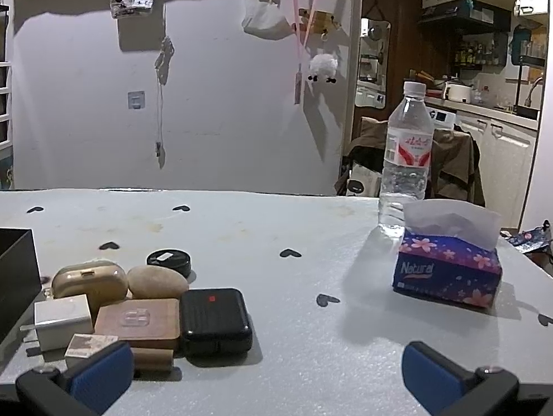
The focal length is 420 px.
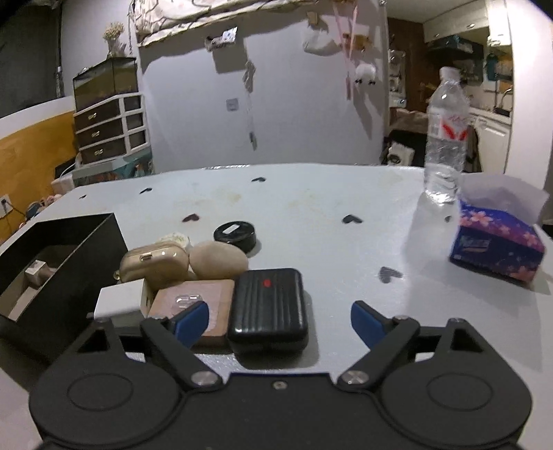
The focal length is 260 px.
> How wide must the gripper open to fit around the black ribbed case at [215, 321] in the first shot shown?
approx. 0.057 meters
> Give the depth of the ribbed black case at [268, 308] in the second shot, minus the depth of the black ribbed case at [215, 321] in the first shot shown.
-0.149 meters
